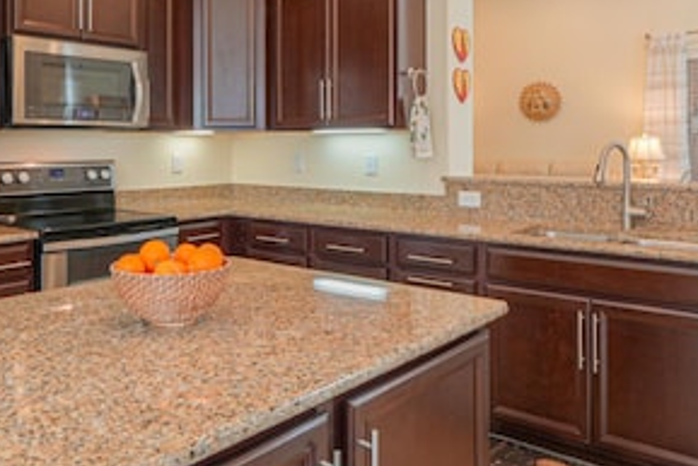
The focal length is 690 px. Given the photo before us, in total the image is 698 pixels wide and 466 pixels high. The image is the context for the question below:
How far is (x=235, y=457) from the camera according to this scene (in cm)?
112

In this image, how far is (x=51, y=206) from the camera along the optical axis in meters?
3.60

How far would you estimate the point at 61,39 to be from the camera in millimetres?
3182

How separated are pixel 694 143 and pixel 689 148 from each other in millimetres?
59

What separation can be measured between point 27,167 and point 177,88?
0.93 meters

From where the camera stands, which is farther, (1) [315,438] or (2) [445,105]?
(2) [445,105]

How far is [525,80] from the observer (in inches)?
282

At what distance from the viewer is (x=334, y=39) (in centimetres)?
370

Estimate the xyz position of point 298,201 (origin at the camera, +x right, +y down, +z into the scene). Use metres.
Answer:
(-0.33, -0.22, 4.40)

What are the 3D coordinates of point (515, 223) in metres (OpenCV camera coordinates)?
(0.82, -0.07, 3.50)

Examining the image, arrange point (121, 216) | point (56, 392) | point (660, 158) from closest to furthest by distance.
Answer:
point (56, 392), point (121, 216), point (660, 158)

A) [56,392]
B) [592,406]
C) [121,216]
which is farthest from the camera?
[121,216]

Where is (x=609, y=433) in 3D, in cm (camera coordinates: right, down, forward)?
(99, 75, 285)

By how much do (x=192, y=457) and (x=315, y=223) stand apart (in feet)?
8.68

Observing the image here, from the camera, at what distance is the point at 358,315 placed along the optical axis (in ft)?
5.42

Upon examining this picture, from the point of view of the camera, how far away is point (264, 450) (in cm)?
116

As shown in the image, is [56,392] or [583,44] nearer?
[56,392]

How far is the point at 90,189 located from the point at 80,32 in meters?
0.93

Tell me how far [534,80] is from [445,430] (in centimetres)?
605

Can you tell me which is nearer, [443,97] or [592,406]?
[592,406]

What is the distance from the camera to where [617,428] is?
2.83m

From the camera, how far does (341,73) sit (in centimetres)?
371

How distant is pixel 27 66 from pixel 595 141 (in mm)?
5370
